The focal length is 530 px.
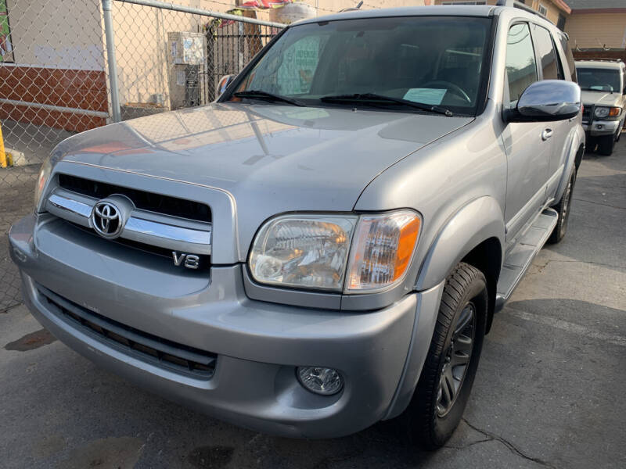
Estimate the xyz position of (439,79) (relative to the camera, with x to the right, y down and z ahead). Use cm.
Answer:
(65, -80, 273)

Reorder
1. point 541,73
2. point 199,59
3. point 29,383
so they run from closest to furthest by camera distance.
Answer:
point 29,383 → point 541,73 → point 199,59

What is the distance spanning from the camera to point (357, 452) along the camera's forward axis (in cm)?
224

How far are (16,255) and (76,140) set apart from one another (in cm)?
56

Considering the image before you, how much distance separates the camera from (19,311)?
339 cm

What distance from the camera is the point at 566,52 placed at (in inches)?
172

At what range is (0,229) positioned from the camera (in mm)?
4410

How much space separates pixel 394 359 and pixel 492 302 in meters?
1.05

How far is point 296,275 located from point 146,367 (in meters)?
0.64

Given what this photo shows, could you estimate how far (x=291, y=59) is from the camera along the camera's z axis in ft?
11.0

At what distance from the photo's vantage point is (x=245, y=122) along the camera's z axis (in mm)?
2477

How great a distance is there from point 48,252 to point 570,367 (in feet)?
8.71

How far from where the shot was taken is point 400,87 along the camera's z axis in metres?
2.78

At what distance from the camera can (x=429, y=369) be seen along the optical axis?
6.23 ft

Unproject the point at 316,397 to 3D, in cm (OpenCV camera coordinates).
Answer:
(1, 52, 169)

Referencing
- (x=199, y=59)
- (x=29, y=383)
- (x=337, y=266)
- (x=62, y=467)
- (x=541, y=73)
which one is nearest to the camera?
(x=337, y=266)

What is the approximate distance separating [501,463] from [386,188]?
1.34 meters

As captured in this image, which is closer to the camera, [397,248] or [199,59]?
[397,248]

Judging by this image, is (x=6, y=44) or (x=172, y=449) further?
(x=6, y=44)

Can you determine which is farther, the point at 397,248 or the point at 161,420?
the point at 161,420

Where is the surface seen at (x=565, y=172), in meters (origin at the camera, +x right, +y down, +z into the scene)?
(1.96, -0.48, 4.13)

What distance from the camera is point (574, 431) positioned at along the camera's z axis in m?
2.39

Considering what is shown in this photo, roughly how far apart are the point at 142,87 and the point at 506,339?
7.12 metres
